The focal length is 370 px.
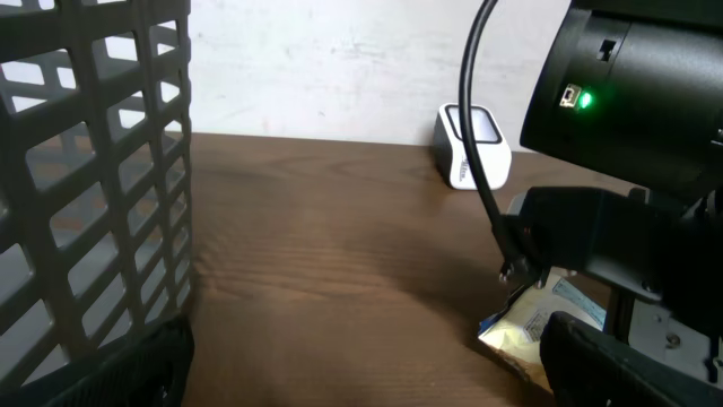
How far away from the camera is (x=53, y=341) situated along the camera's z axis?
0.124 metres

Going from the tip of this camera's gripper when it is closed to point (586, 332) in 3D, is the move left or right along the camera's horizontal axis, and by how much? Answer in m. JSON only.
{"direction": "right", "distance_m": 0.051}

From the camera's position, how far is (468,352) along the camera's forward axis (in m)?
0.292

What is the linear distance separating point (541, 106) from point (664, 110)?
33 millimetres

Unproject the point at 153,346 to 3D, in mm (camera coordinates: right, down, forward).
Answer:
(-47, 32, 81)

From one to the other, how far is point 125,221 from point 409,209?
0.338 metres

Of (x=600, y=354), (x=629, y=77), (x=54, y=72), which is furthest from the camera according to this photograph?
(x=54, y=72)

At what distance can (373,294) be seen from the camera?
0.331 m

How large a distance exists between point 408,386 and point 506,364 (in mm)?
86

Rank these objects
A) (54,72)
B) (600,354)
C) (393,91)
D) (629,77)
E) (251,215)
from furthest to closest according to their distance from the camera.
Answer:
(393,91), (251,215), (54,72), (629,77), (600,354)

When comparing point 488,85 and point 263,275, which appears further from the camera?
point 488,85

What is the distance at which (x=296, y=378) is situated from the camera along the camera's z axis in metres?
0.256

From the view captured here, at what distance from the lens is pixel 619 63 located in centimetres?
10.9

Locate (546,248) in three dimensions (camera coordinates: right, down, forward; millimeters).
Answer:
(91, 22, 182)

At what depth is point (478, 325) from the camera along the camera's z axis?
1.040 feet

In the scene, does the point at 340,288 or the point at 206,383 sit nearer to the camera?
the point at 206,383

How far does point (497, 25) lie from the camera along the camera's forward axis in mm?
521

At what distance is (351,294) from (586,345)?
26.1 cm

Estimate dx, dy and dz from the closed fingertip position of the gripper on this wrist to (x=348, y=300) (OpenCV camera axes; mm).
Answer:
(-12, 50, 227)

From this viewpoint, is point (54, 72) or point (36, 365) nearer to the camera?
point (36, 365)

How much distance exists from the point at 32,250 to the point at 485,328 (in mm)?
272

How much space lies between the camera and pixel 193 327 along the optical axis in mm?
279

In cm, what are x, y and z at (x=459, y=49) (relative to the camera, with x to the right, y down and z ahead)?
(13.9, -22.7, 53.3)

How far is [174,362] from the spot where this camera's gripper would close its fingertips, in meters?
0.048

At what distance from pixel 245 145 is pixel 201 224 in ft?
0.642

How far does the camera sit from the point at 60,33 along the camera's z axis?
0.107 meters

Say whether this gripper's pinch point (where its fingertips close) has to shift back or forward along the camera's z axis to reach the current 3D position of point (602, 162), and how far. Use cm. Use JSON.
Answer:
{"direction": "forward", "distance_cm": 2.9}
